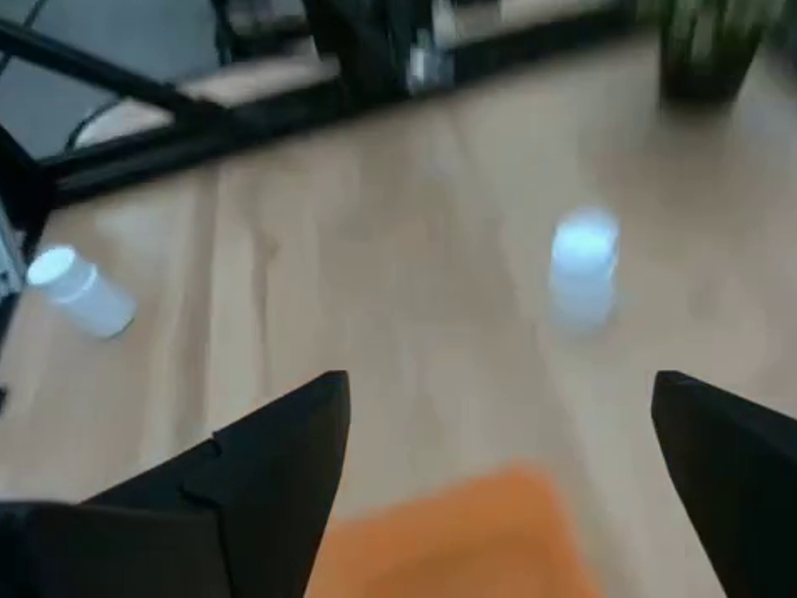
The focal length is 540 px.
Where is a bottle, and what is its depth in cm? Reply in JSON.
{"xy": [96, 304], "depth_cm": 41.5}
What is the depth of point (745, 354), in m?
0.35
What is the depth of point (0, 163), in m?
0.50
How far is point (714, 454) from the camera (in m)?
0.09
